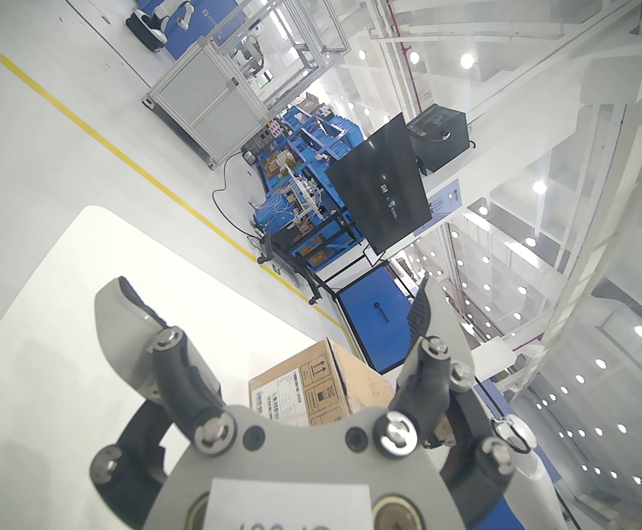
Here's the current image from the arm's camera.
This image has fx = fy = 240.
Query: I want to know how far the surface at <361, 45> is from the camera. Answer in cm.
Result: 452.2 centimeters
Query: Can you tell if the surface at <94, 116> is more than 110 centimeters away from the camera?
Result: yep
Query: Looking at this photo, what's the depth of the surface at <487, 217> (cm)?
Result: 485.0 centimeters
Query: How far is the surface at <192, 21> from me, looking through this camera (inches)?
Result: 127.7 inches
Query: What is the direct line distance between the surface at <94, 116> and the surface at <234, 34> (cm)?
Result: 168.2 centimeters
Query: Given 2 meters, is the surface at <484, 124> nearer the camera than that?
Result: nope
